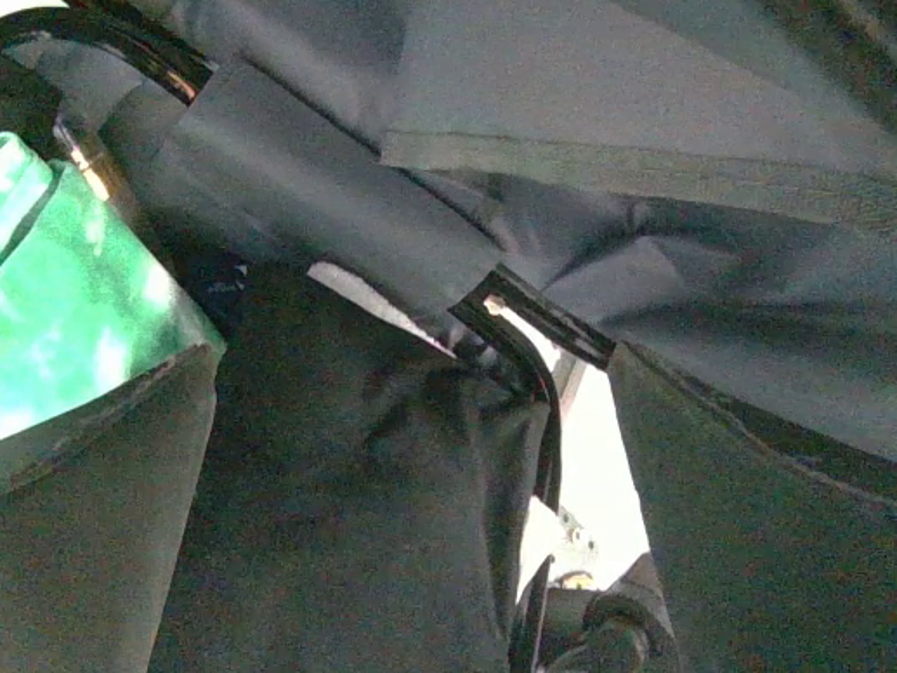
For lining up with the green cloth near (25, 304), which lateral direction is correct for the gripper? Answer in JSON.
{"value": "left"}

If the robot picked up the black garment near (356, 517), which way would it have to carry it in the image to reach the green cloth near (25, 304), down or up? Answer in JSON.
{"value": "up"}

Imagine someone sliding the green cloth near (25, 304) over to the black garment near (356, 517). Right or left, in the image? Answer in JSON.
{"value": "right"}

